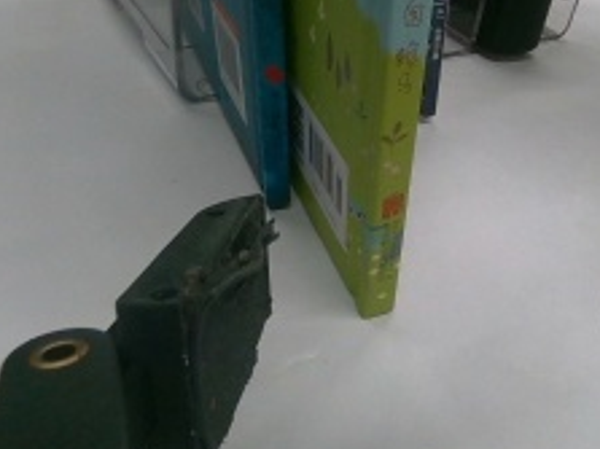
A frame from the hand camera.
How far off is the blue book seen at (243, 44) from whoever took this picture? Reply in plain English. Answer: From the viewpoint of this photo, the blue book seen at (243, 44) is 0.171 m away.
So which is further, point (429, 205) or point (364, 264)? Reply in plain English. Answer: Ranking point (429, 205) and point (364, 264) by depth, the farther comes out as point (429, 205).
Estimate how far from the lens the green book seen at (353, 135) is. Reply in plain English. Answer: The green book seen at (353, 135) has a depth from the camera of 0.137 m.
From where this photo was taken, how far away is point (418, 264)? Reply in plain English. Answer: The range from the camera to point (418, 264) is 0.185 m.
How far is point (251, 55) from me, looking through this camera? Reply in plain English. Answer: The camera sees point (251, 55) at a depth of 0.166 m.
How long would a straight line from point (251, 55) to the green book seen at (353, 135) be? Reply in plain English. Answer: The direct distance between point (251, 55) and the green book seen at (353, 135) works out to 0.047 m.
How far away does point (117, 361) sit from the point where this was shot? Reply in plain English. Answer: The camera is separated from point (117, 361) by 0.067 m.
